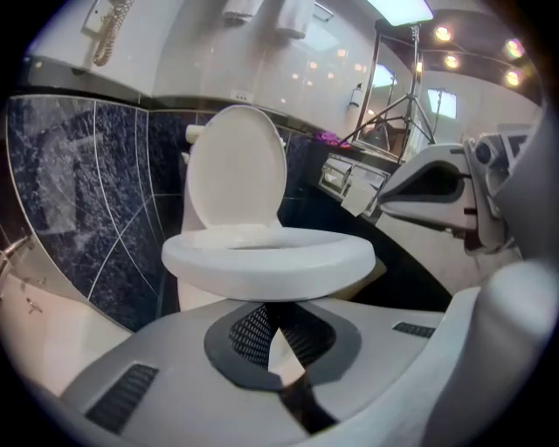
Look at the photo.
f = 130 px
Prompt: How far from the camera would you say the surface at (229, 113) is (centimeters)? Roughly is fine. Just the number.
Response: 35

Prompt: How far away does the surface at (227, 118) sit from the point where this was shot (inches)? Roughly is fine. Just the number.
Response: 14

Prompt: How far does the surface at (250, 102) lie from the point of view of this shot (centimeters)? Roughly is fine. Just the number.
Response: 48

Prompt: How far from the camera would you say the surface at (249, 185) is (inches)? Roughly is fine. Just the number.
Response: 19

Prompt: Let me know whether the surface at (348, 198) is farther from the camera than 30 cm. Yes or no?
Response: Yes.

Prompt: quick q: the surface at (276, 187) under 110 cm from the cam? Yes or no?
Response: Yes.

